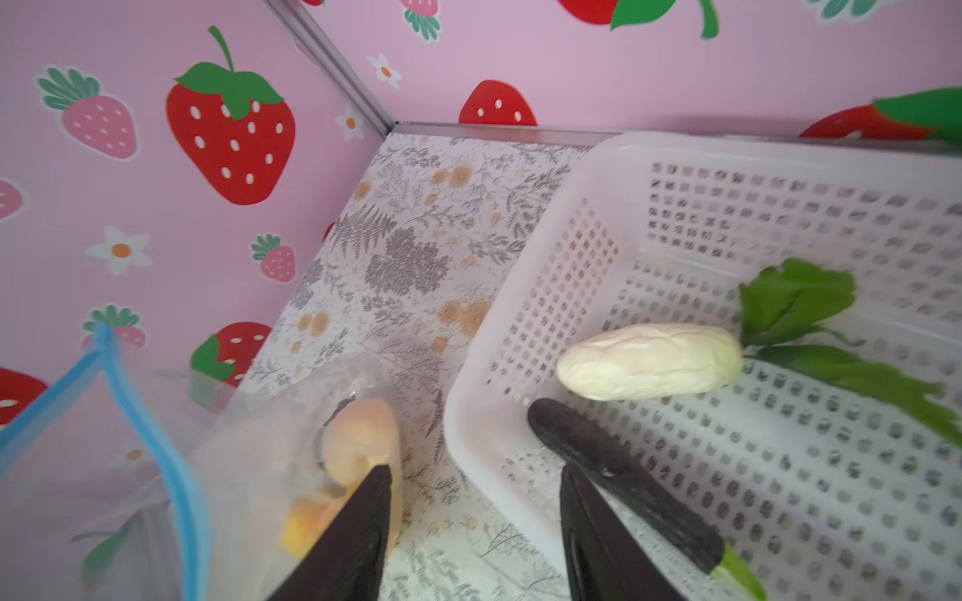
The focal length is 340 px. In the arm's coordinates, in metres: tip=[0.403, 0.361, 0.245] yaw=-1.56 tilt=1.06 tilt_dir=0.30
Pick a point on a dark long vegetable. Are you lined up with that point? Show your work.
Dark long vegetable: pixel (624, 479)
Where the gripper would land if lowered straight down: (603, 491)
Error right in the image ≈ 0.021 m
Error up in the image ≈ 0.007 m
Image right, in the arm's axes = (cos(yaw), sin(yaw)) = (cos(-1.56), sin(-1.56)) = (0.011, -1.000)
Image up, in the arm's axes = (-sin(yaw), cos(yaw)) = (1.000, 0.011)
Move = error right × image right + error up × image up = 0.021 × (0.011, -1.000) + 0.007 × (1.000, 0.011) = (0.007, -0.021) m
Goal = tip + move = (0.403, 0.361) + (0.007, -0.021) = (0.410, 0.340) m
Distance to move = √(0.007² + (-0.021)²) = 0.022 m
Lined up (within 0.02 m)? 0.022 ≥ 0.02, so no
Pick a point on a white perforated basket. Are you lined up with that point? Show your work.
White perforated basket: pixel (495, 406)
Where the gripper would land if lowered straight down: (603, 491)
Error right in the image ≈ -0.063 m
Error up in the image ≈ 0.057 m
Image right, in the arm's axes = (cos(yaw), sin(yaw)) = (cos(-1.56), sin(-1.56)) = (0.011, -1.000)
Image up, in the arm's axes = (-sin(yaw), cos(yaw)) = (1.000, 0.011)
Move = error right × image right + error up × image up = -0.063 × (0.011, -1.000) + 0.057 × (1.000, 0.011) = (0.056, 0.064) m
Goal = tip + move = (0.403, 0.361) + (0.056, 0.064) = (0.459, 0.425) m
Distance to move = √(0.056² + 0.064²) = 0.085 m
Lined up (within 0.02 m)? 0.085 ≥ 0.02, so no
